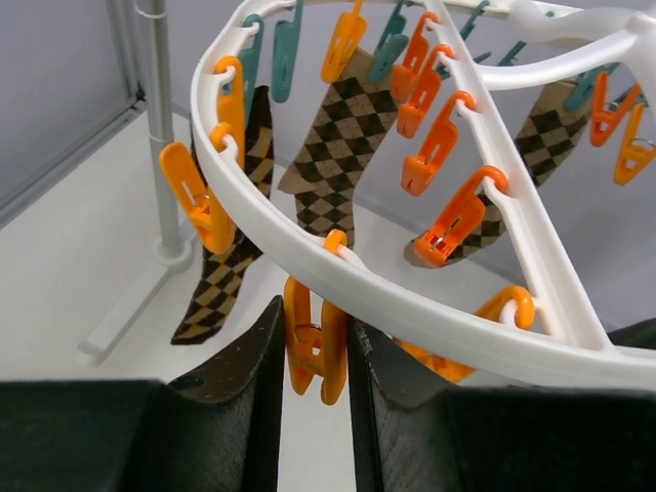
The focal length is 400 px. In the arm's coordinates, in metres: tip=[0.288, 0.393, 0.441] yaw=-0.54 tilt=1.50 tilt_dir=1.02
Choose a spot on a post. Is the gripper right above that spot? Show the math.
Post: at (159, 123)
Where the gripper would land: (318, 303)
Error right in the picture ≈ -0.126 m
Error up in the picture ≈ 0.246 m
Picture right, in the arm's axes = (cos(yaw), sin(yaw)) = (cos(-0.54), sin(-0.54)) = (0.858, -0.514)
Picture up, in the arm's axes = (-sin(yaw), cos(yaw)) = (0.514, 0.858)
Move = error right × picture right + error up × picture up = -0.126 × (0.858, -0.514) + 0.246 × (0.514, 0.858) = (0.018, 0.276) m
New position = tip + move = (0.288, 0.393) + (0.018, 0.276) = (0.306, 0.669) m
Length of the move = √(0.018² + 0.276²) = 0.277 m
Lined up (within 0.02 m)? 0.277 ≥ 0.02, so no
